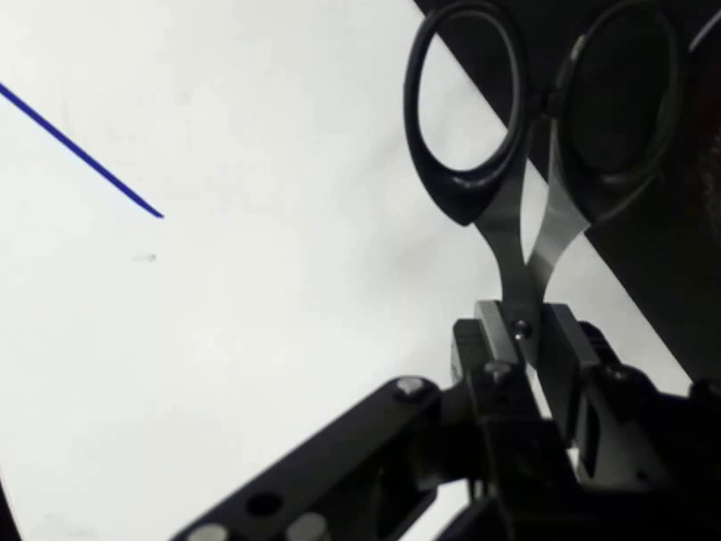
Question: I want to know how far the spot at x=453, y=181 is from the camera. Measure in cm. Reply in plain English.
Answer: 15.5 cm or so.

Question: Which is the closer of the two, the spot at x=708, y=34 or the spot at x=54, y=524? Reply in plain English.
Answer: The closer one is the spot at x=708, y=34.

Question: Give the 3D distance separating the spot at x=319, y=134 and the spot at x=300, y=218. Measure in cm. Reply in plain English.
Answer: The distance is about 2.9 cm.

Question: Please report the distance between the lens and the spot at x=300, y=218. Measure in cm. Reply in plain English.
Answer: About 20.0 cm from the camera.

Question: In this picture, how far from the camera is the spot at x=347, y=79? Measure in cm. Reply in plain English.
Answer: It's about 17.5 cm away.

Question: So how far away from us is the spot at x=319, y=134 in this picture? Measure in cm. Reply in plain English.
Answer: The camera is 18.4 cm from the spot at x=319, y=134.

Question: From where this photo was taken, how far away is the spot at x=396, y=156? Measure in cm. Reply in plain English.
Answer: Around 18.7 cm.

